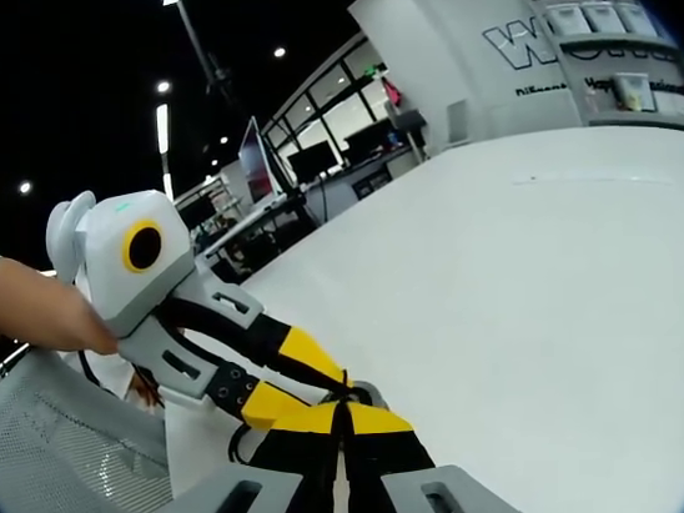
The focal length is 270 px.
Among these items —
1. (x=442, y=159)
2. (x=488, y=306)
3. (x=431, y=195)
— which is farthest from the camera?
(x=442, y=159)

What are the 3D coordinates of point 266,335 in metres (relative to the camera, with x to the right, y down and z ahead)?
(-0.043, 0.044, 0.142)

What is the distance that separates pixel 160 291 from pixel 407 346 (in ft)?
0.551

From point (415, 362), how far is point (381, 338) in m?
0.041

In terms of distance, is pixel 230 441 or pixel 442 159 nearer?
pixel 230 441

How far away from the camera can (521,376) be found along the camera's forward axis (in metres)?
0.109

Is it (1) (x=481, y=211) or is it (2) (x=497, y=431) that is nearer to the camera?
(2) (x=497, y=431)

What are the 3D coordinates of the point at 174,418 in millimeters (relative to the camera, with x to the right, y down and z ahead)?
(-186, 175, 207)

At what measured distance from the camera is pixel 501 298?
170 mm

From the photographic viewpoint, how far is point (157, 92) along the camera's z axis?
1.887 meters

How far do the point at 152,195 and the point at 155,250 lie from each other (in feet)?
0.099

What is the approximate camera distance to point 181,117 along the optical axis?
264.9cm

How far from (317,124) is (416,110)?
2298 mm

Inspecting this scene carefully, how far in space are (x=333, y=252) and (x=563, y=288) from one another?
34.9 cm

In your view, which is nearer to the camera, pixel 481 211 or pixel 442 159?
pixel 481 211

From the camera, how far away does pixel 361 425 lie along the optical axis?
7.9cm

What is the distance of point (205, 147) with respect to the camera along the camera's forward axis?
380.6 centimetres

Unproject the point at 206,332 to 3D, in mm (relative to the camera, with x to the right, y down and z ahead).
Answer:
(-89, 49, 152)

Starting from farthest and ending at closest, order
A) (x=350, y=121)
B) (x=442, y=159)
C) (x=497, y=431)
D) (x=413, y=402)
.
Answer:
1. (x=350, y=121)
2. (x=442, y=159)
3. (x=413, y=402)
4. (x=497, y=431)

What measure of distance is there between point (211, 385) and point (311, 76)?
428.9 cm

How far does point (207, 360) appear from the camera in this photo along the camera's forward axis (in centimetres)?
11.9

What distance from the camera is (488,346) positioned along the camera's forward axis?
0.140m

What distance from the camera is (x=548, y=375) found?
99 mm
